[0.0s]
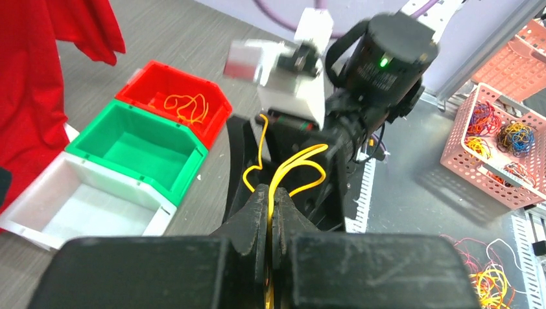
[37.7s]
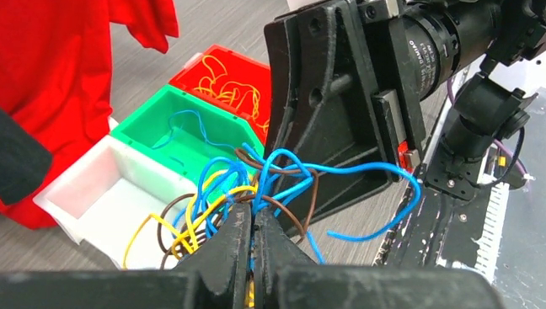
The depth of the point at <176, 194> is 458 mm.
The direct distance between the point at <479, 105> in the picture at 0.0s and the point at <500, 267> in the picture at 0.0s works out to 409 mm.
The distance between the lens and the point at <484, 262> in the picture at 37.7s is 484 mm.
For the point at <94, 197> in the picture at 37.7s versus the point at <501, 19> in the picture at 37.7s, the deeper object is the point at <94, 197> in the picture at 37.7s.
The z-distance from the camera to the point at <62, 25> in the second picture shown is 489 mm.
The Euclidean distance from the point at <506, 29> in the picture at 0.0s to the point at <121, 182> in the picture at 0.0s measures 862 mm.
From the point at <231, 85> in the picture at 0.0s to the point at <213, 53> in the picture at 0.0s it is 117 mm.
